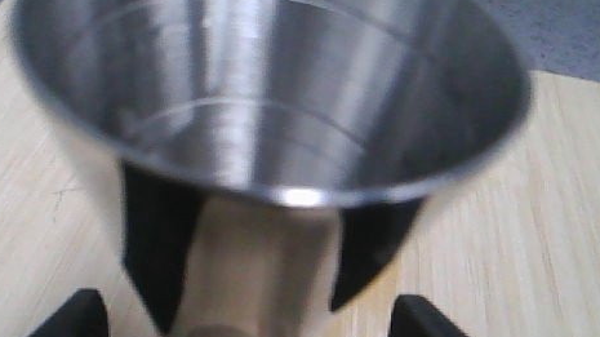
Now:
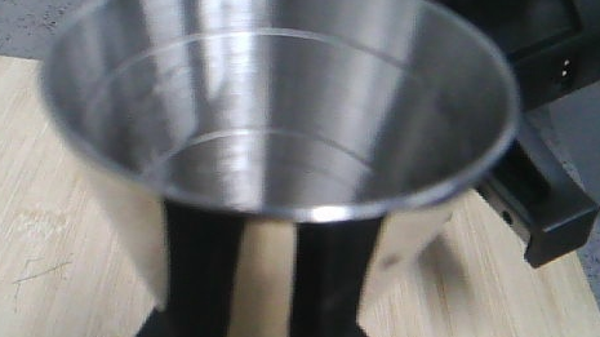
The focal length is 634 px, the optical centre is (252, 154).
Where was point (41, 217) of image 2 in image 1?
hidden
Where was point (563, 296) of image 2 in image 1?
out of view
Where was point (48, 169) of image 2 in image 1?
hidden
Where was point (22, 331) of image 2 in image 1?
[60, 241]
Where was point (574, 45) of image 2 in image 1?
out of view
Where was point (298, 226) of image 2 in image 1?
moved
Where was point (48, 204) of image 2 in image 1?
hidden
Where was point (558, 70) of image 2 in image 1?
out of view
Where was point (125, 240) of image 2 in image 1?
moved
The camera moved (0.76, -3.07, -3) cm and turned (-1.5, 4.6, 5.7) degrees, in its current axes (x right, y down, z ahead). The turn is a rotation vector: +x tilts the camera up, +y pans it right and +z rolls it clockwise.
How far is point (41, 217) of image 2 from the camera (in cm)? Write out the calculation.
Same point in image 1: hidden, so can't triangulate
Estimated depth ≈ 24.0 cm
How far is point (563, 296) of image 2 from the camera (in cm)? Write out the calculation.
Same point in image 1: out of view, so can't triangulate
Estimated depth ≈ 24.0 cm
